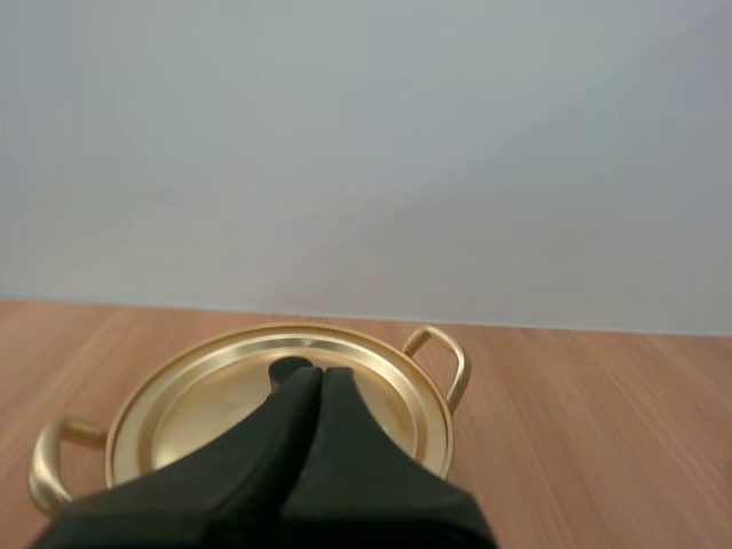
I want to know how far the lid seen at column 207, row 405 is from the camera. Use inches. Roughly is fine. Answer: 9 in.
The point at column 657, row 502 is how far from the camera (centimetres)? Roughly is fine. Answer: 28 cm.
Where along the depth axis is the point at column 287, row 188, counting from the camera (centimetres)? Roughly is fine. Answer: 39 cm.
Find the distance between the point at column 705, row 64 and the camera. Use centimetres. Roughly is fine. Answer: 36 cm.
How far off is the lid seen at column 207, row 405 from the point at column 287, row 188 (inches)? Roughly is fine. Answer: 8 in.
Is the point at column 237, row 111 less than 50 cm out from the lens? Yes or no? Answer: Yes.
